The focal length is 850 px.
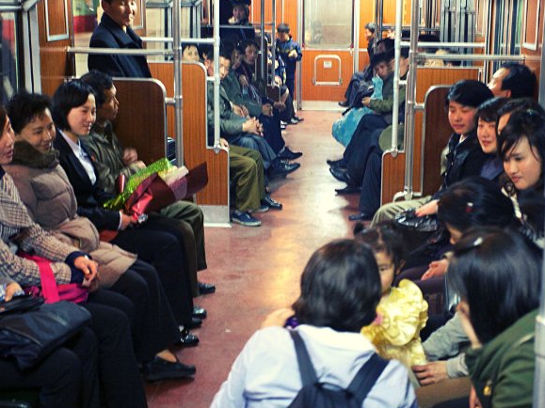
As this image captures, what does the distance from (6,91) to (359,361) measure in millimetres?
3273

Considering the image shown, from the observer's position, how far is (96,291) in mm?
3453

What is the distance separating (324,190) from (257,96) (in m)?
1.56

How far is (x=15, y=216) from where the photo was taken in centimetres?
321

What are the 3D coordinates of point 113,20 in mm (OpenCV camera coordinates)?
(-960, -1114, 5246)

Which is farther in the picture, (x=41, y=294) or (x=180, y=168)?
(x=180, y=168)

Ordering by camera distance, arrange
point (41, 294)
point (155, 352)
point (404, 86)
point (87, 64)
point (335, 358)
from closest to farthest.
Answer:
point (335, 358) < point (41, 294) < point (155, 352) < point (87, 64) < point (404, 86)

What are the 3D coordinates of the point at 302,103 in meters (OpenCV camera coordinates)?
(0.53, -1.77, 15.07)

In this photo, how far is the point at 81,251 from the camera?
3.46 m

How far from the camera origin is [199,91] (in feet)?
21.0

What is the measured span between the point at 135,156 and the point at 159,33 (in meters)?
3.21

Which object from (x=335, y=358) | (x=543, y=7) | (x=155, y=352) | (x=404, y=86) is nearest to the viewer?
(x=335, y=358)

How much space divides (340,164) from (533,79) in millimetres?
4137

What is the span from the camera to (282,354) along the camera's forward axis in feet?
5.91

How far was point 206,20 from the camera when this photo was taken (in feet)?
35.0

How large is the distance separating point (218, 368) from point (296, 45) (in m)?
9.81

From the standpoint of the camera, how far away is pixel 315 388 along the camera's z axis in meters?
1.76

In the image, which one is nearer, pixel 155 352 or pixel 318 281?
pixel 318 281

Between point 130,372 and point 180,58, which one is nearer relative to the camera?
point 130,372

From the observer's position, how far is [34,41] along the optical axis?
15.5 ft

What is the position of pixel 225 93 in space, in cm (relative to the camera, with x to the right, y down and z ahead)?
(-41, -97, 750)

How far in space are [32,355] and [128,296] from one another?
3.10 ft

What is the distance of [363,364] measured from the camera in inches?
70.9
